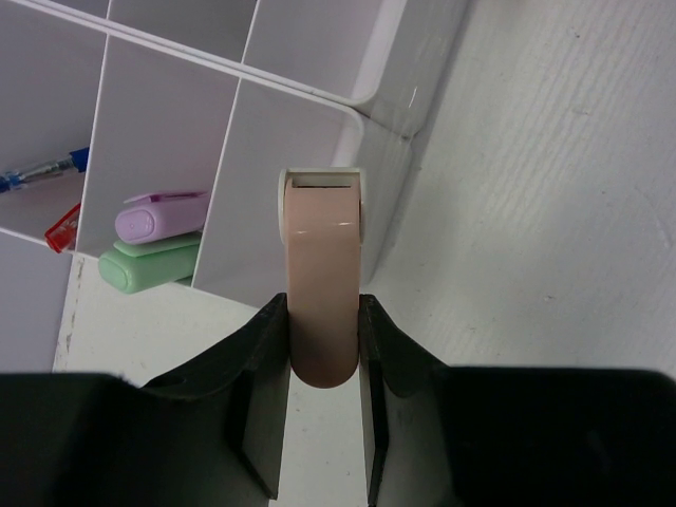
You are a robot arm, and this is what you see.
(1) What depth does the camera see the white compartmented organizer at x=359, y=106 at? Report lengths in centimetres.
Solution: 15.8cm
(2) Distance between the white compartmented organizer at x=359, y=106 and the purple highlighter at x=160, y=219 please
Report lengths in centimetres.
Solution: 8.7cm
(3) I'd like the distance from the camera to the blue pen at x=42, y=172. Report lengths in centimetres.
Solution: 19.0cm
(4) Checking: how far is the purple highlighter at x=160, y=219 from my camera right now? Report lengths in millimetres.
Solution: 155mm
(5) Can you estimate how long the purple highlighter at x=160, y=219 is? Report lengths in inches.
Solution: 1.4in
